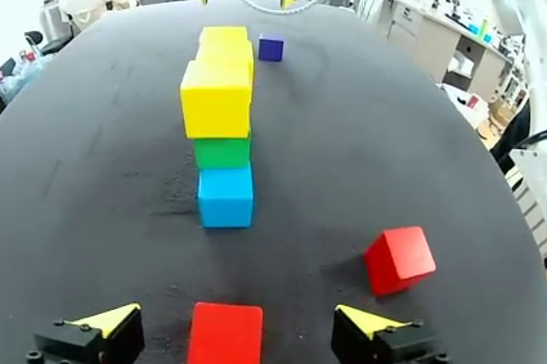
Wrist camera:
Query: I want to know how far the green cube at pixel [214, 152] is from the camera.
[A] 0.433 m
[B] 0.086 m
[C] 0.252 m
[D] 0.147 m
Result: D
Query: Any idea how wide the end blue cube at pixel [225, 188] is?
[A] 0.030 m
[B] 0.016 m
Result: A
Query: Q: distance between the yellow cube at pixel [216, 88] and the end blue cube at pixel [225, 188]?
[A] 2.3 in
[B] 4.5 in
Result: A
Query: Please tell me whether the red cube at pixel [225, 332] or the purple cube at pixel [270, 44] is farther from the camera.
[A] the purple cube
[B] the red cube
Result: A
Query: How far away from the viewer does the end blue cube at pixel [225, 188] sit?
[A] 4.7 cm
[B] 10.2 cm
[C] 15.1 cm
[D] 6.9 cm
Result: C
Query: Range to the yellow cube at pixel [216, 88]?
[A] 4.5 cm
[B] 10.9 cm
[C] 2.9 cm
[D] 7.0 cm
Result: B
